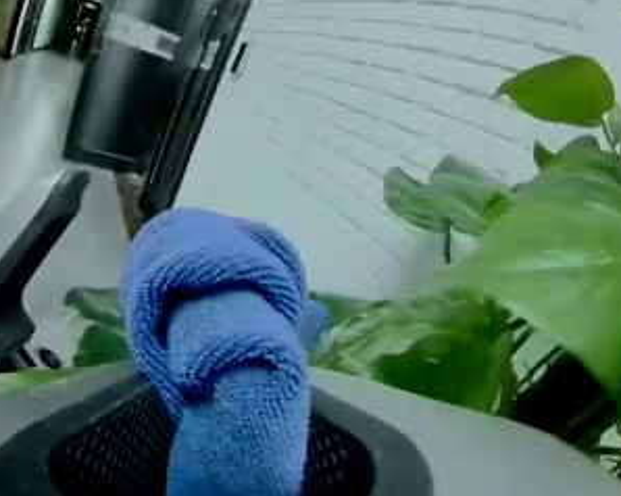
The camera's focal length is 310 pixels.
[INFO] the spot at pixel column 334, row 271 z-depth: 898 mm
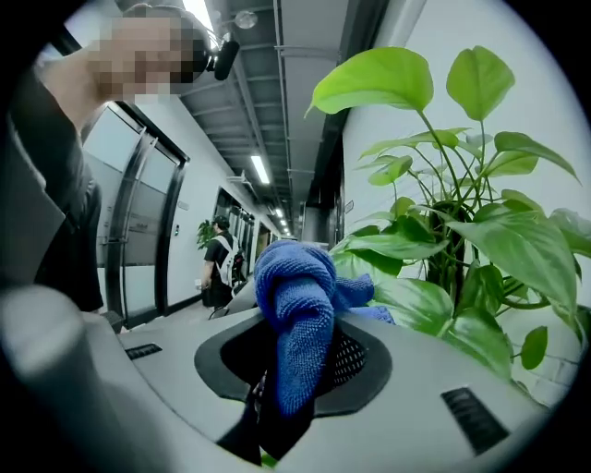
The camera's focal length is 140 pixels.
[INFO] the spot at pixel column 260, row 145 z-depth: 2743 mm
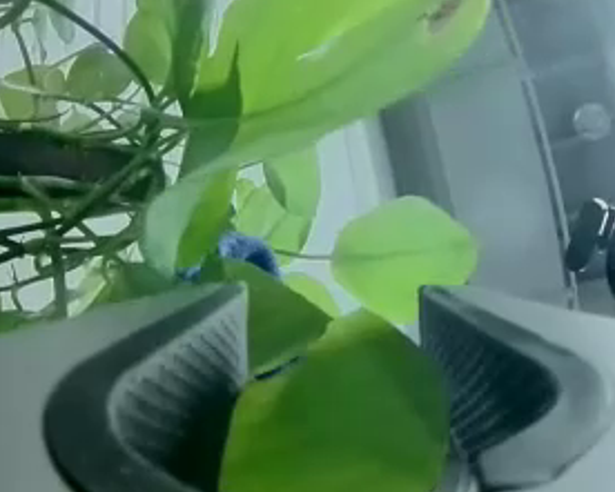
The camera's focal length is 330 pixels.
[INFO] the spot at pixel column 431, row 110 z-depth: 1776 mm
